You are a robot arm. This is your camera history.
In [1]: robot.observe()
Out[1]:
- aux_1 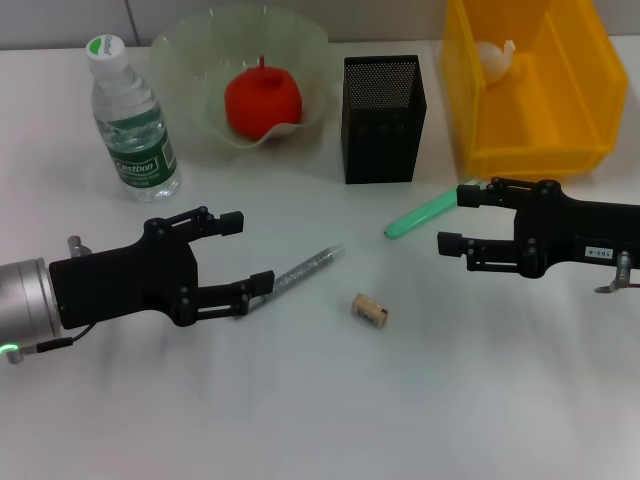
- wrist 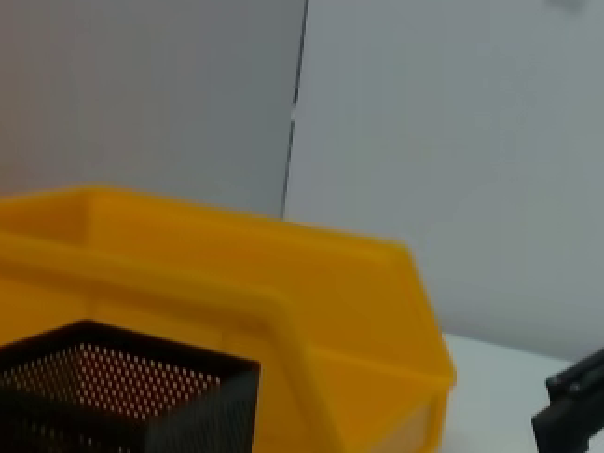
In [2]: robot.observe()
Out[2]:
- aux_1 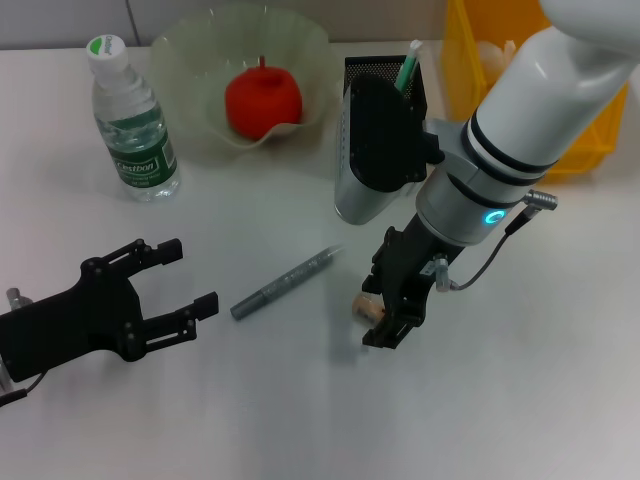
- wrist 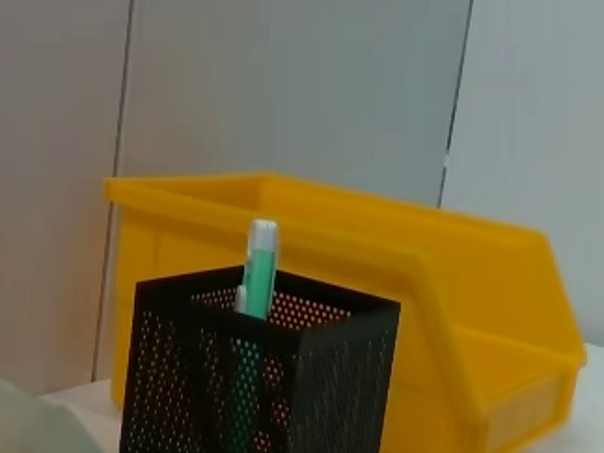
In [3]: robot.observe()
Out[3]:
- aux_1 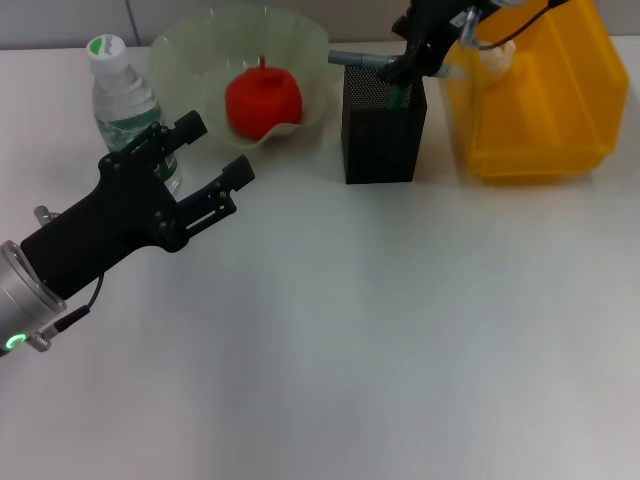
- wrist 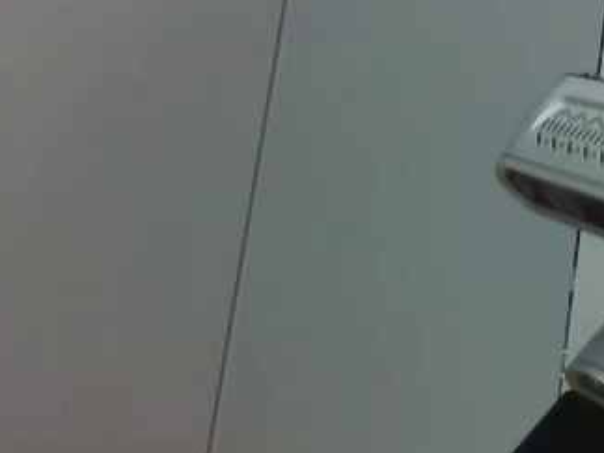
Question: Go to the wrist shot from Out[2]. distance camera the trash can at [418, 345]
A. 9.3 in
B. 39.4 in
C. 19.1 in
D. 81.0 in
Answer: C.

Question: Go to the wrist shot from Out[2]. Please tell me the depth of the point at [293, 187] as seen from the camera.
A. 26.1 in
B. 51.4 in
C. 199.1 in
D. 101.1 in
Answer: A.

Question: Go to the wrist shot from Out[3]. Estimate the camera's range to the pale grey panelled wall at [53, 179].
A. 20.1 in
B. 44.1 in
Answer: A.

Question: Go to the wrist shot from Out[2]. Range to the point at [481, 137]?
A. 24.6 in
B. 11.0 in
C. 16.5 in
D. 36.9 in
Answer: D.

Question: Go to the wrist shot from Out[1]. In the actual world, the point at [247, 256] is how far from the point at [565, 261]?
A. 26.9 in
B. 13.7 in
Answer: B.

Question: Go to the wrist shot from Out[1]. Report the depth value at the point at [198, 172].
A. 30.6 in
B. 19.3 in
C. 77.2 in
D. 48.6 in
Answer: A.

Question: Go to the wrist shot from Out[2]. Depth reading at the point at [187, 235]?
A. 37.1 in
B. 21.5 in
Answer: B.

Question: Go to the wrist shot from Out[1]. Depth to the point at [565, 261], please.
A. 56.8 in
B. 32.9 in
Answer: B.

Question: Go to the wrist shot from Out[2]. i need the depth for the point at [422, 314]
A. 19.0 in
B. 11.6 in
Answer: A.

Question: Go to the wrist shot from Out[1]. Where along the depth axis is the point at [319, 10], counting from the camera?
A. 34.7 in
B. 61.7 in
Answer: A.

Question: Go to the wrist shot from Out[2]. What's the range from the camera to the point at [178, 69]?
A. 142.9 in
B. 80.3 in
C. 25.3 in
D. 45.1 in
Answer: C.

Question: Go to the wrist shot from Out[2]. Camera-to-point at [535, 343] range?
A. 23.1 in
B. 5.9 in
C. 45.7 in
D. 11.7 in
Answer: A.

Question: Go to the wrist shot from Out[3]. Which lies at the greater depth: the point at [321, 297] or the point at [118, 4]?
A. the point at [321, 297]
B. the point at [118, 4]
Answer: A.

